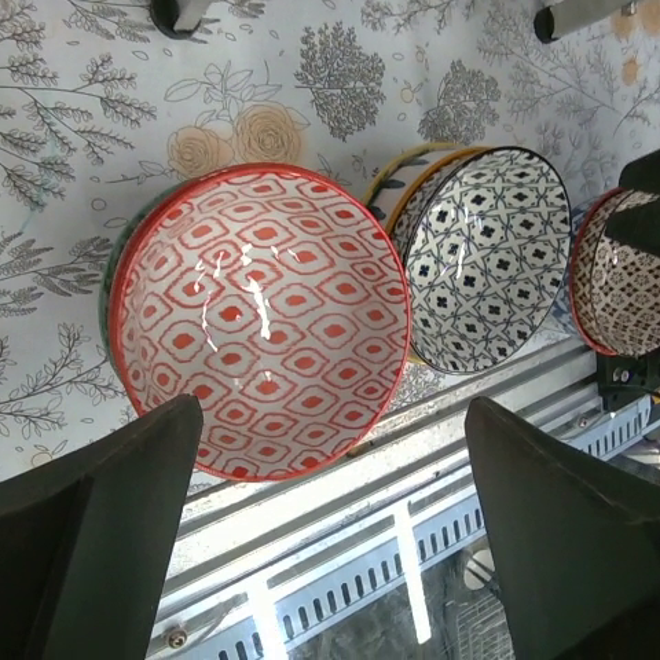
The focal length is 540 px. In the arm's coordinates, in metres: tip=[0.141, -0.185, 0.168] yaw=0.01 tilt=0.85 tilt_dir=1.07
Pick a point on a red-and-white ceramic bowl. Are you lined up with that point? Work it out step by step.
Red-and-white ceramic bowl: at (260, 303)
Spot straight below the gripper: (222, 347)
Gap right in the image ≈ 0.019 m
Gap up in the image ≈ 0.019 m
Image right, in the arm's axes = (cos(yaw), sin(yaw)) = (cos(0.01), sin(0.01)) = (1.000, 0.010)
Image up, in the arm's axes = (-sin(yaw), cos(yaw)) = (-0.010, 1.000)
Move = gap right · image right + gap up · image up = 0.019 · (1.000, 0.010) + 0.019 · (-0.010, 1.000) = (0.019, 0.019) m
Goal = tip + move = (0.141, -0.185) + (0.019, 0.019) = (0.160, -0.166) m
Distance to move = √(0.019² + 0.019²) = 0.027 m
Lined up (within 0.02 m)? 0.027 ≥ 0.02, so no
